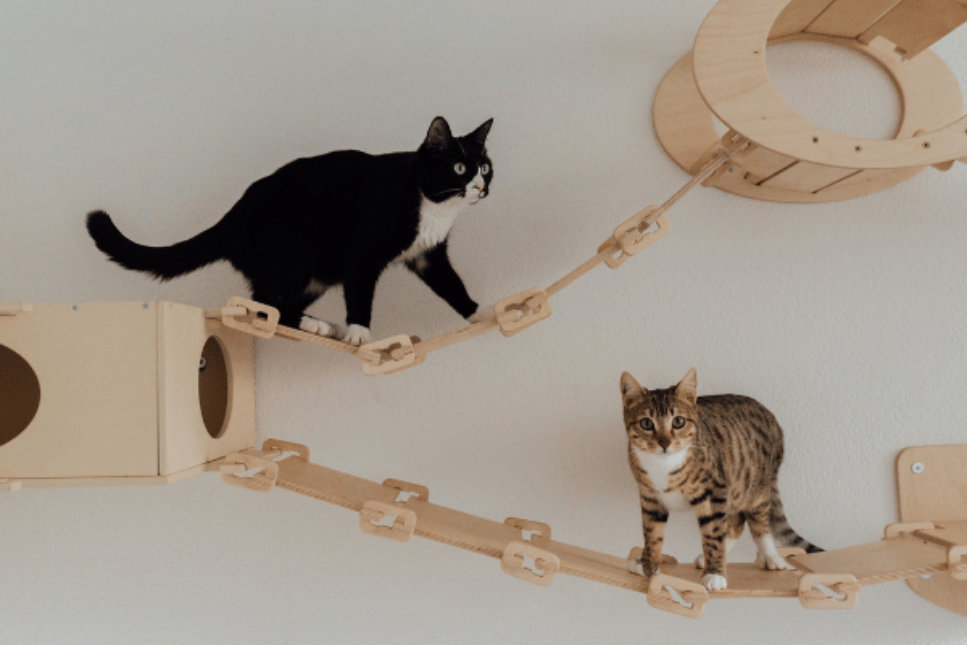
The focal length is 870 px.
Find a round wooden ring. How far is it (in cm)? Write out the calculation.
Location: (701, 133)
Opposite edges: (656, 136), (959, 107)
Apparent span = √((959 − 656)² + (136 − 107)²) = 304 px
Real span ≈ 44.4 cm
Distance = focal length × real span / apparent span = 870 × 44.4 / 304 = 127.1 cm
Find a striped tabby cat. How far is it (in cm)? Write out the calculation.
Location: (706, 473)
Opposite edges: (627, 373), (766, 568)
Apparent span = √((766 − 627)² + (568 − 373)²) = 239 px
Real span ≈ 29.2 cm
Distance = focal length × real span / apparent span = 870 × 29.2 / 239 = 106.3 cm
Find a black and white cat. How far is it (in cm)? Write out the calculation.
Location: (334, 229)
Opposite edges: (115, 262), (489, 191)
Apparent span = √((489 − 115)² + (262 − 191)²) = 381 px
Real span ≈ 49.6 cm
Distance = focal length × real span / apparent span = 870 × 49.6 / 381 = 113.3 cm
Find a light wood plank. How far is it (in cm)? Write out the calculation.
Location: (877, 560)
Opposite edges: (788, 560), (945, 557)
Apparent span = √((945 − 788)² + (560 − 557)²) = 157 px
Real span ≈ 19.7 cm
Distance = focal length × real span / apparent span = 870 × 19.7 / 157 = 109.2 cm
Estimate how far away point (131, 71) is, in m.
1.300
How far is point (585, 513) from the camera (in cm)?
124.9
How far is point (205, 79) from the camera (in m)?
1.297
